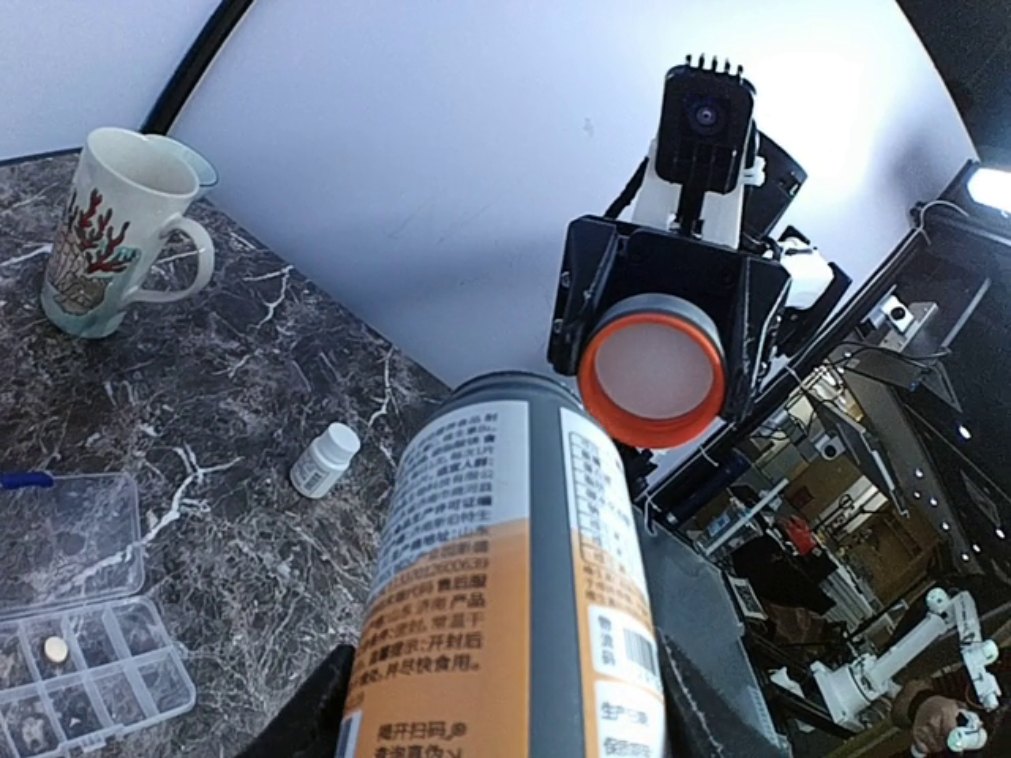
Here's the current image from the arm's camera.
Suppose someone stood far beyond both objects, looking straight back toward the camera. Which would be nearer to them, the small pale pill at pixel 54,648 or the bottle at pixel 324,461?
the bottle
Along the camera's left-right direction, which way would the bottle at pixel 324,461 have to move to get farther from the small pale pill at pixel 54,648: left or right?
right
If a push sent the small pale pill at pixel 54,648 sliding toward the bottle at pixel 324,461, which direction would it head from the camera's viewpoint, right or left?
right
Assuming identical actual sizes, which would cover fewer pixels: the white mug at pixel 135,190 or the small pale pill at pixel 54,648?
the white mug
